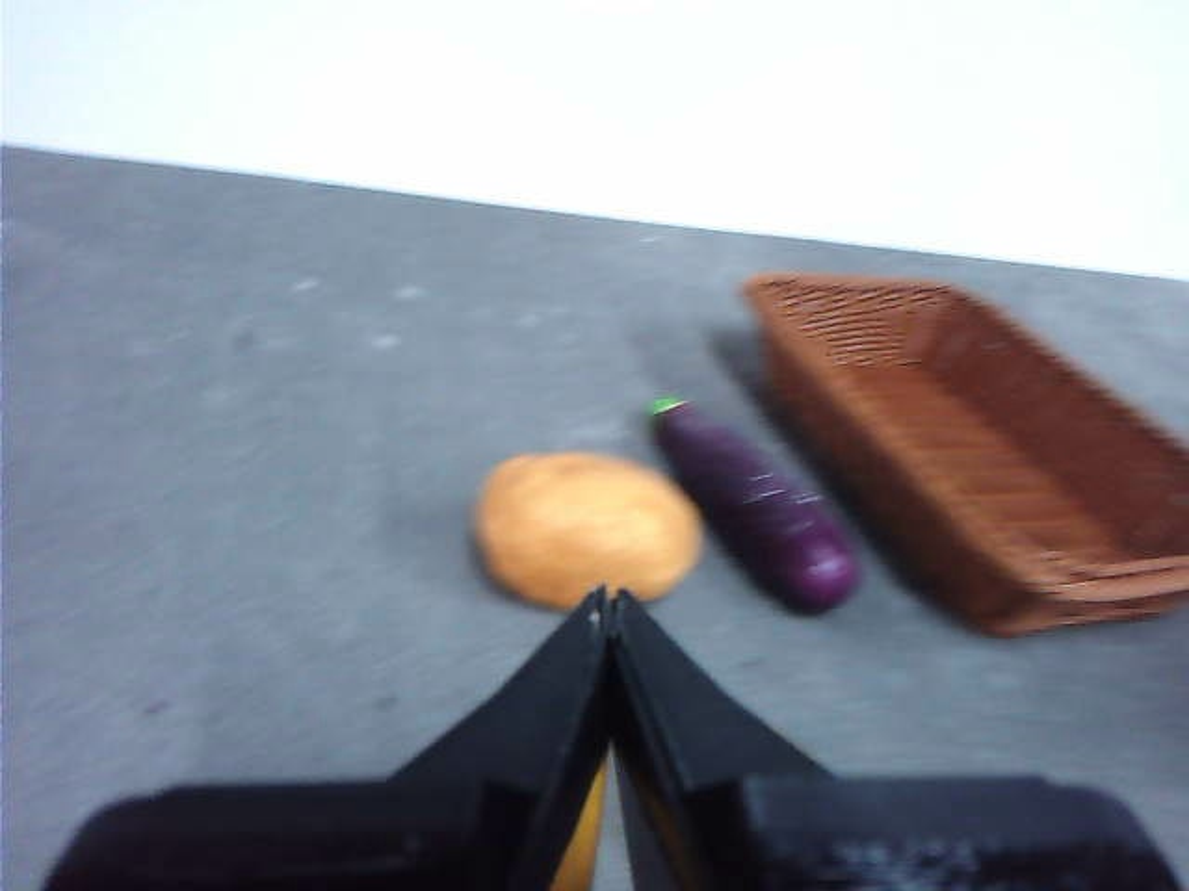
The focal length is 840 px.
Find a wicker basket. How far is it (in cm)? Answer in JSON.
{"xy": [1033, 500], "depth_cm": 48.5}
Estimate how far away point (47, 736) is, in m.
0.255
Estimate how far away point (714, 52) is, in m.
0.698
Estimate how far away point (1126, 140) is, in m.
0.831
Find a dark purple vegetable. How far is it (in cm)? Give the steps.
Pixel: (777, 528)
Edges: (716, 527), (783, 474)
Apparent size = sqrt((783 - 716)^2 + (527 - 474)^2) = 85 px
True size: about 4.0 cm
Distance from the camera = focal length * true size / apparent size = 840 * 4.0 / 85 = 39.5 cm
